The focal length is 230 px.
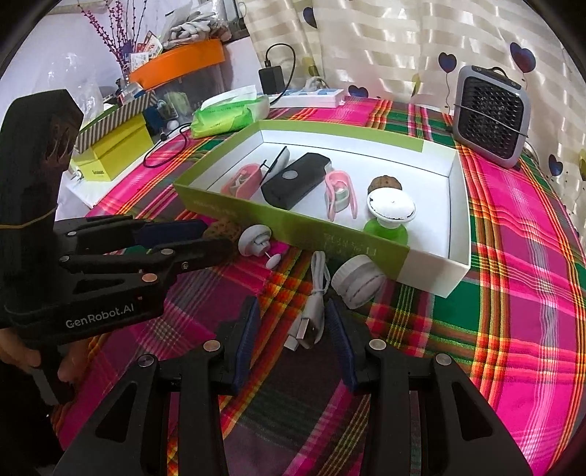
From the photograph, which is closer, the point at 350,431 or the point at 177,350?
the point at 350,431

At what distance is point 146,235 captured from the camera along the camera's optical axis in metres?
0.14

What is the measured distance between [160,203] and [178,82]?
0.40 m

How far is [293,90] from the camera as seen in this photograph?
0.42 m

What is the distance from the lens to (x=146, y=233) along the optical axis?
0.14 meters

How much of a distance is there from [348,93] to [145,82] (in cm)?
53.0

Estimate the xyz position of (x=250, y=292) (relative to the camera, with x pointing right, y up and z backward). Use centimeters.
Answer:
(-2.7, -3.1, -14.4)

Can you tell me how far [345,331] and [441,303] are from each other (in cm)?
7.8

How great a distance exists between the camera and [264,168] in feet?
0.78

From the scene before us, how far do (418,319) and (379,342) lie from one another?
55mm

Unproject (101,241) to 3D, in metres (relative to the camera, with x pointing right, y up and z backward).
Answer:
(-0.133, 0.002, -0.114)

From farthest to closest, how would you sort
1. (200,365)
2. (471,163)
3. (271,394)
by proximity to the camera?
1. (471,163)
2. (271,394)
3. (200,365)

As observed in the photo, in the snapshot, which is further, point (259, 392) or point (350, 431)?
point (259, 392)

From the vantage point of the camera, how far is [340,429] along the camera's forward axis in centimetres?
8.3

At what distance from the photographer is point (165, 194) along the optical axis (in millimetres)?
251

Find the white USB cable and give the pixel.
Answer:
(311,308)

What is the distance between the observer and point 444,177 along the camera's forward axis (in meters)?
0.19

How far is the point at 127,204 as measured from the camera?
262mm
